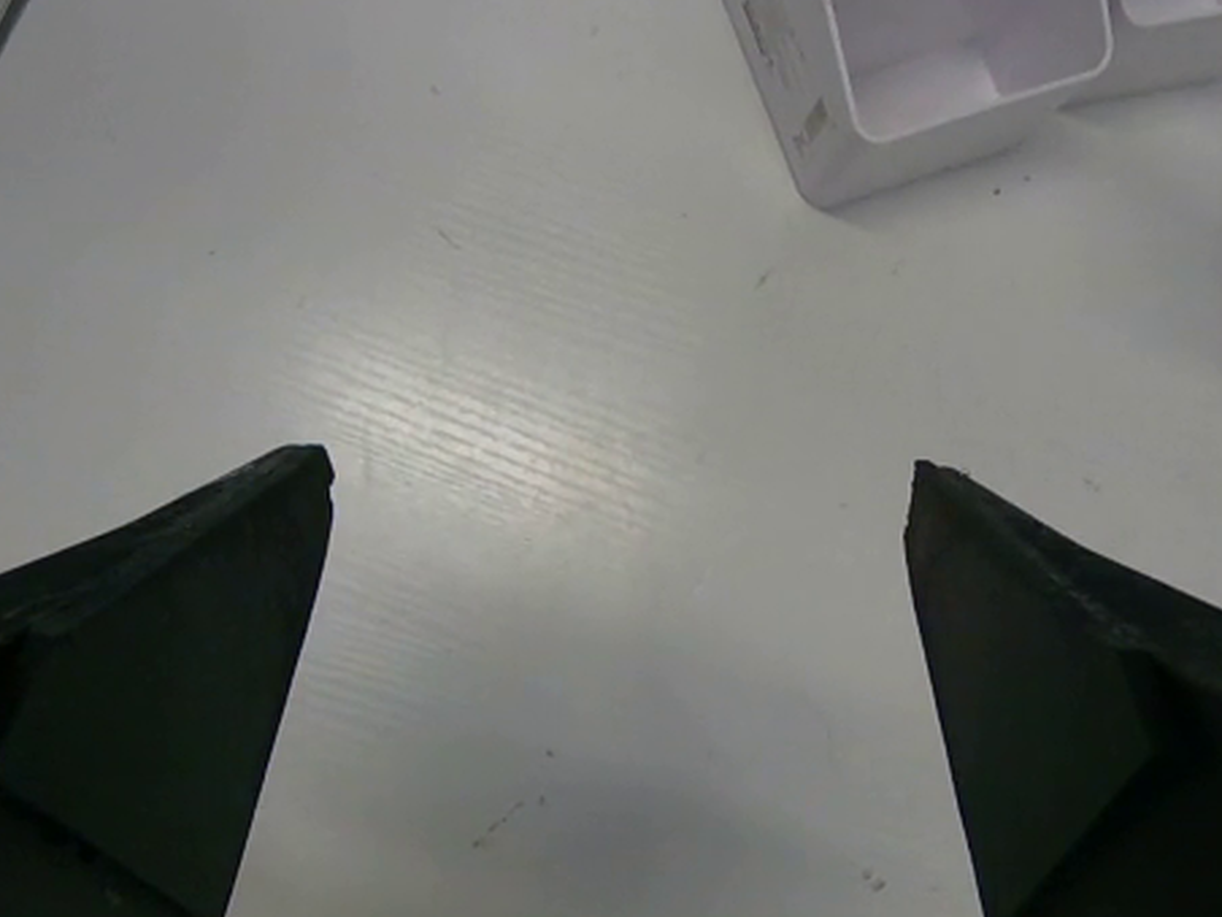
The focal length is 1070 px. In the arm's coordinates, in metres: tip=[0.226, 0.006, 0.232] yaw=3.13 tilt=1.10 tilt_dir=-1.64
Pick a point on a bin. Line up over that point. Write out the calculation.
Bin: pixel (777, 58)
Where the gripper would land: (563, 547)
Offset right in the image ~ 0.068 m
Offset up in the image ~ 0.169 m
Image right, in the arm's axes = (cos(yaw), sin(yaw)) = (cos(3.13), sin(3.13)) = (-1.000, 0.012)
Image up, in the arm's axes = (-sin(yaw), cos(yaw)) = (-0.012, -1.000)
Move = offset right * image right + offset up * image up = 0.068 * (-1.000, 0.012) + 0.169 * (-0.012, -1.000) = (-0.070, -0.168) m
Target = tip + move = (0.226, 0.006) + (-0.070, -0.168) = (0.156, -0.162) m
Length of the move = sqrt((-0.070)**2 + (-0.168)**2) = 0.182 m
Lined up to begin with (within 0.02 m)? 0.182 >= 0.02, so no
